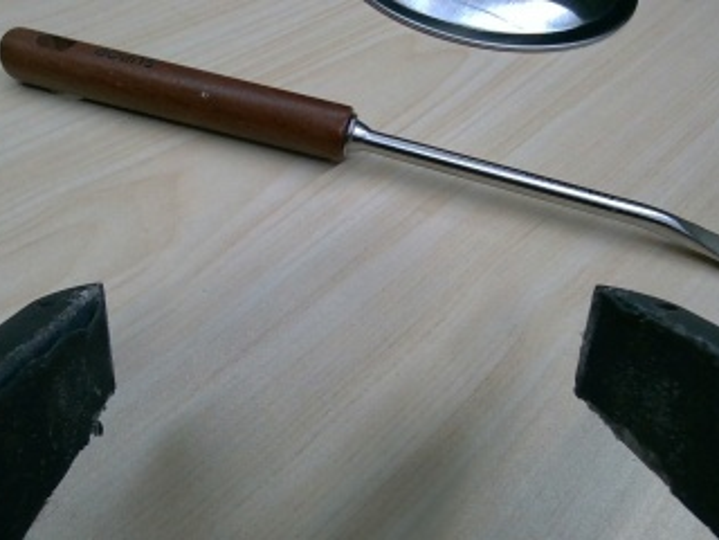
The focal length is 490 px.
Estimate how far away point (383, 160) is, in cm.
16.8
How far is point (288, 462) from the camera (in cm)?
11.4
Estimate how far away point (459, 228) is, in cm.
15.4
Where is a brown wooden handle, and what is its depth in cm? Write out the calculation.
Location: (288, 120)
Opposite edges: (1, 51), (346, 134)
Apparent span = √((346 - 1)² + (134 - 51)²) = 355 px
Real span ≈ 12.3 cm
Distance from the camera = focal length × real span / apparent span = 490 × 12.3 / 355 = 17.0 cm
